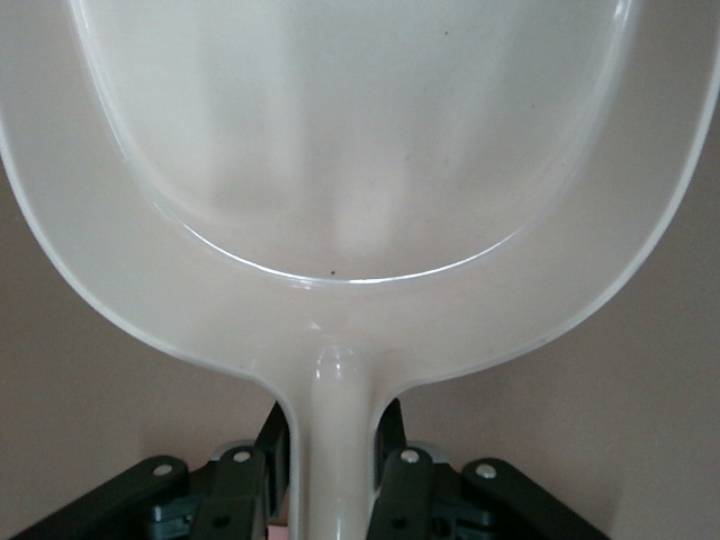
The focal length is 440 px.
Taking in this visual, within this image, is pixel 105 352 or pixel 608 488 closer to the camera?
pixel 105 352

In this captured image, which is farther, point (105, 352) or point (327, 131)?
point (105, 352)

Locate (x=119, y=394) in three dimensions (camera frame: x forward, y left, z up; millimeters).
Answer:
(281, 158, -78)

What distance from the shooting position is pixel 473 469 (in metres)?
0.111

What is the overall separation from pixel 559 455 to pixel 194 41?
0.311 m

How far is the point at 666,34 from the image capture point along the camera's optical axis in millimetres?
138

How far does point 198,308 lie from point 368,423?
7.0 cm

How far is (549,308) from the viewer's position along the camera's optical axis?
0.139m

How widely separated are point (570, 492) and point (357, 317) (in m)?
0.239

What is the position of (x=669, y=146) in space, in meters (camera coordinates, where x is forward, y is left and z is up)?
(0.133, -0.094, 0.039)

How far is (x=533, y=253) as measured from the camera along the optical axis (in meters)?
0.159

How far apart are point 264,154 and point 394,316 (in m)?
0.080

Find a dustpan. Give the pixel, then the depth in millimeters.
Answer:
(360, 146), 168 millimeters

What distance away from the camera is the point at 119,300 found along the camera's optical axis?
5.35 inches

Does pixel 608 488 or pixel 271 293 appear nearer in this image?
pixel 271 293

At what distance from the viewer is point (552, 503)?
0.097 m

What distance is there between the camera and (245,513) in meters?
0.088

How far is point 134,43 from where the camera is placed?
6.21 inches
